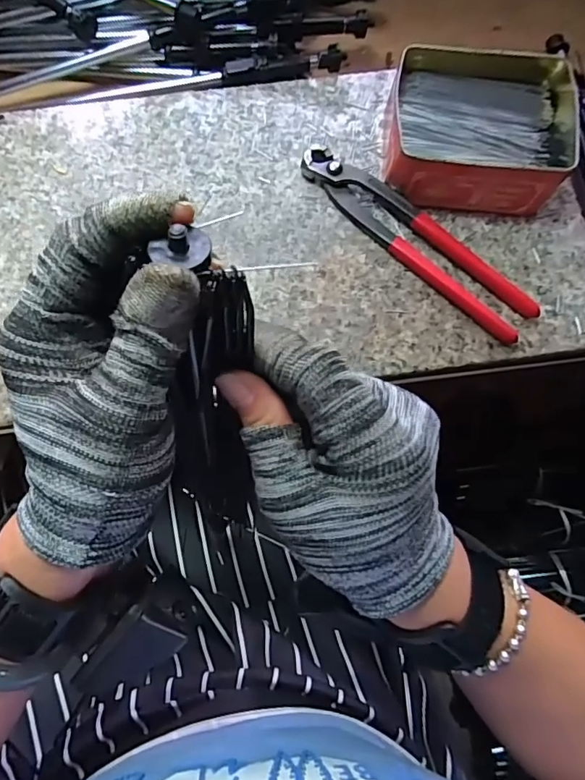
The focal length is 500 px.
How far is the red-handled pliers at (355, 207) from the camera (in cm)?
36.2
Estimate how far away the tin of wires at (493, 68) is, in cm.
36.5
